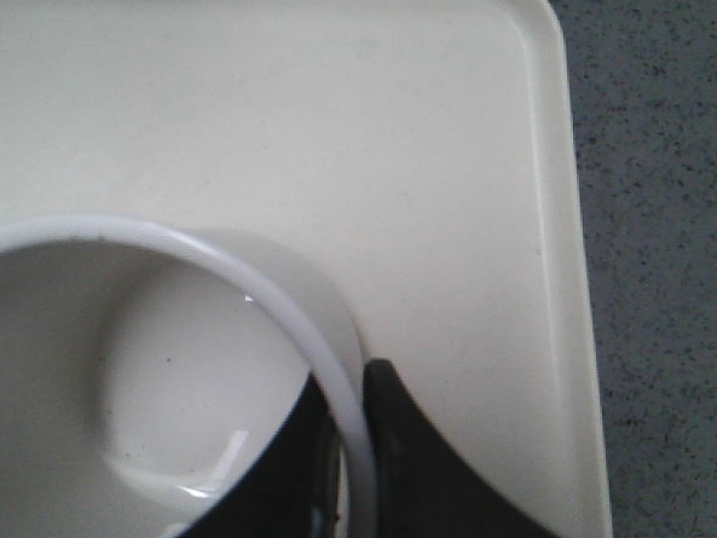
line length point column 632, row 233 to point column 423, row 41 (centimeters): 10.5
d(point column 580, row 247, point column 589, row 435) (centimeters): 6.3
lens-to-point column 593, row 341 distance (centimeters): 20.3
